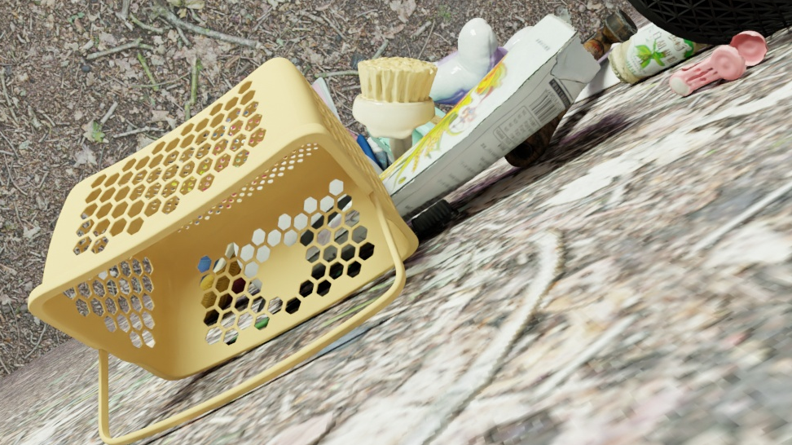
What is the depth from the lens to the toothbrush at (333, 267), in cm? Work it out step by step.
Edge pixels: (206, 339), (451, 204)
Real span parallel to the image plane ≈ 18.9 cm
Apparent span = √((451 − 206)² + (339 − 204)²) = 280 px
Focal length ≈ 750 px
Depth = focal length × real span / apparent span = 750 × 18.9 / 280 = 50.6 cm
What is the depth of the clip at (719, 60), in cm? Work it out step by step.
Edge pixels: (675, 92), (764, 37)
Real span parallel to the image plane ≈ 6.3 cm
Apparent span = √((764 − 675)² + (92 − 37)²) = 105 px
Depth = focal length × real span / apparent span = 750 × 6.3 / 105 = 45.0 cm
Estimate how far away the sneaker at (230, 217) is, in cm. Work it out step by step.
Edge pixels: (230, 92), (230, 348)
Real span parallel to the image plane ≈ 23.9 cm
Apparent span = 348 − 92 = 256 px
Depth = focal length × real span / apparent span = 750 × 23.9 / 256 = 70.0 cm
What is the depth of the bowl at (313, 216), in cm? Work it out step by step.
Edge pixels: (225, 247), (374, 247)
Real span parallel to the image plane ≈ 11.8 cm
Apparent span = 374 − 225 = 149 px
Depth = focal length × real span / apparent span = 750 × 11.8 / 149 = 59.4 cm
